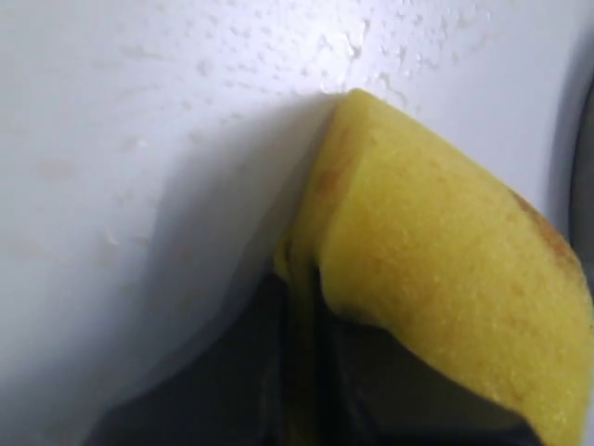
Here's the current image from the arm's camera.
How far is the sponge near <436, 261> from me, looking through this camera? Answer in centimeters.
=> 10.9
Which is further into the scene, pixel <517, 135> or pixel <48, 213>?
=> pixel <517, 135>
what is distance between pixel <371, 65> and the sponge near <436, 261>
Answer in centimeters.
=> 6.6
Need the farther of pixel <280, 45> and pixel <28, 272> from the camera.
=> pixel <280, 45>
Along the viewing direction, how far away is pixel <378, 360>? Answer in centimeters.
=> 7.5
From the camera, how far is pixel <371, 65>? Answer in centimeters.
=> 14.2
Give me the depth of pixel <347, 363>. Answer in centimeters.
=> 7.3
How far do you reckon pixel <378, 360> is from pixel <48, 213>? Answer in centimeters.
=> 6.6
